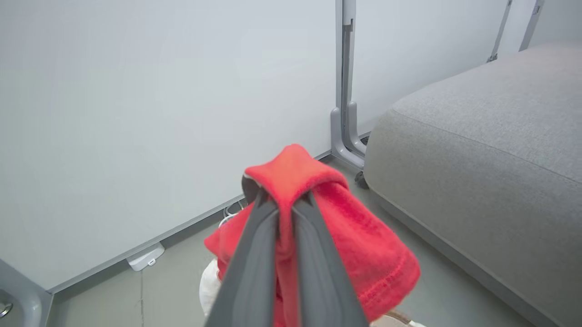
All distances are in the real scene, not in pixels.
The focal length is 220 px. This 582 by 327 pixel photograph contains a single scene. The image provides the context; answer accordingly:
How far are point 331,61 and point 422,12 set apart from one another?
43.4cm

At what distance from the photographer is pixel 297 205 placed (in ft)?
0.26

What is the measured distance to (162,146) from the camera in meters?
0.52

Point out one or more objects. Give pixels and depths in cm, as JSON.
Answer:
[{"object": "sofa", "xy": [490, 150], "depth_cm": 34.5}]

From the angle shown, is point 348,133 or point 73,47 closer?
point 73,47

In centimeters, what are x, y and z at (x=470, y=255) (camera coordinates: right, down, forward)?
(33.9, 18.7, 40.8)

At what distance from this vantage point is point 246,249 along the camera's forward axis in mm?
62

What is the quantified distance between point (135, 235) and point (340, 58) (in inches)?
30.42

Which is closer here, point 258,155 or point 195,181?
point 195,181

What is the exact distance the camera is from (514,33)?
1009 mm

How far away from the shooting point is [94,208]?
19.38 inches

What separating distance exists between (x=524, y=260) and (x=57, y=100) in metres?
0.83

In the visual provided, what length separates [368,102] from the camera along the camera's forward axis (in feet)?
2.77

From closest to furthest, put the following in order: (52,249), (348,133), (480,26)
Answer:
(52,249)
(348,133)
(480,26)

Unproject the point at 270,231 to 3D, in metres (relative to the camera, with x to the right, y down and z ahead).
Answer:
(-0.006, 0.023, 0.069)

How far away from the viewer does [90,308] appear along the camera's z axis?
21.20 inches

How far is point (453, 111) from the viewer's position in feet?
1.38

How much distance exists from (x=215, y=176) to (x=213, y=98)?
22.2 cm
